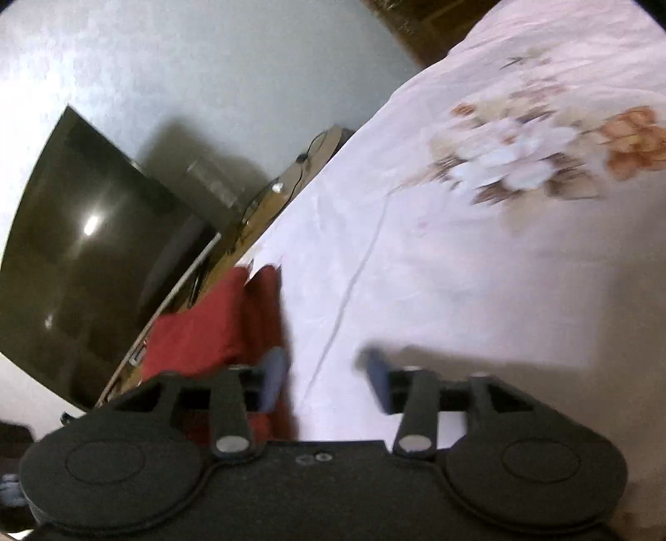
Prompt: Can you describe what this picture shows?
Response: A black two-fingered gripper is in front of a pale surface covered in floral fabric, with something red beside it and a dark screen near a light wall in the tilted background.

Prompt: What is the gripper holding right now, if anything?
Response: Nothing, it's empty.

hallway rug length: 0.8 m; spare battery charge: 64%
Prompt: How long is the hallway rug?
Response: The hallway rug is 0.8 m long.

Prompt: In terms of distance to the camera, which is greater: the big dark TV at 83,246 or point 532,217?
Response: big dark TV at 83,246

